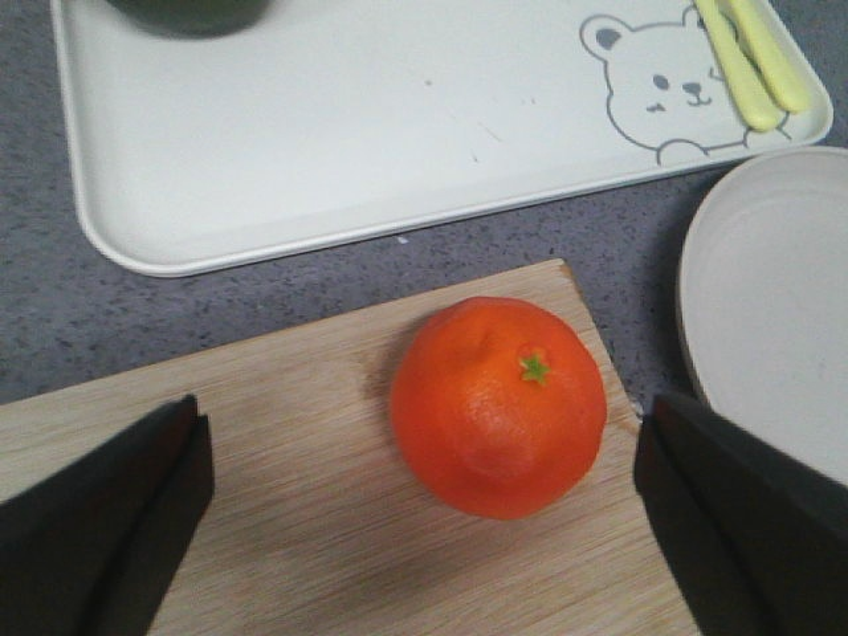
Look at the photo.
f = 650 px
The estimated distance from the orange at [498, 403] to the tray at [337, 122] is 0.166 m.
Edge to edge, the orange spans 0.067 m.
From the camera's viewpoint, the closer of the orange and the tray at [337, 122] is the orange.
